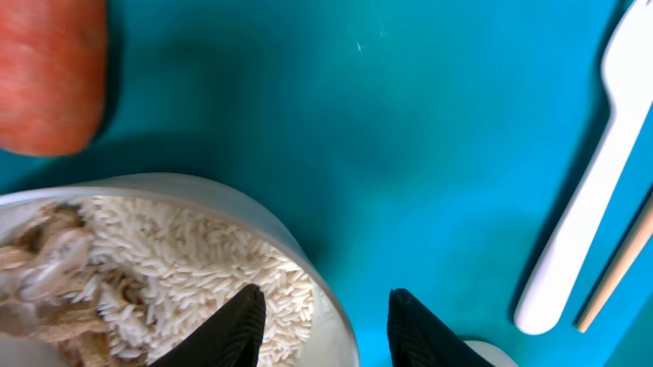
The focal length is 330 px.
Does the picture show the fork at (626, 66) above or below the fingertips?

above

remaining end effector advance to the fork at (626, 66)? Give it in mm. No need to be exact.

50 mm

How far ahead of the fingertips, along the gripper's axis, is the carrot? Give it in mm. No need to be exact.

11 mm

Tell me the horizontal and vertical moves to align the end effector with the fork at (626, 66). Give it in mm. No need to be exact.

105 mm right / 59 mm up

